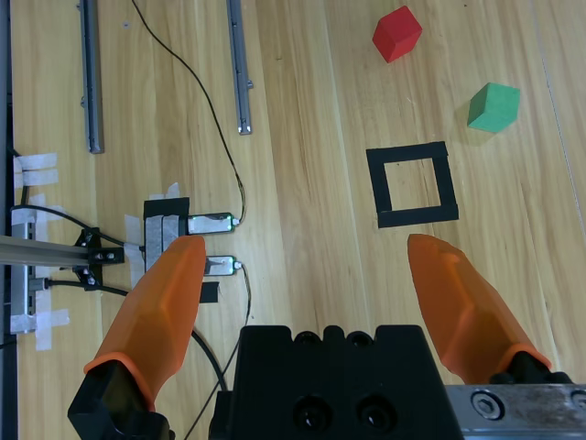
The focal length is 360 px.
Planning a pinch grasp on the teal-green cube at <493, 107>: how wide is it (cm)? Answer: 5.6 cm
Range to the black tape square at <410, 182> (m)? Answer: 0.451 m
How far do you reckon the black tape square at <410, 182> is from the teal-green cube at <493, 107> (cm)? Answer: 12.8 cm
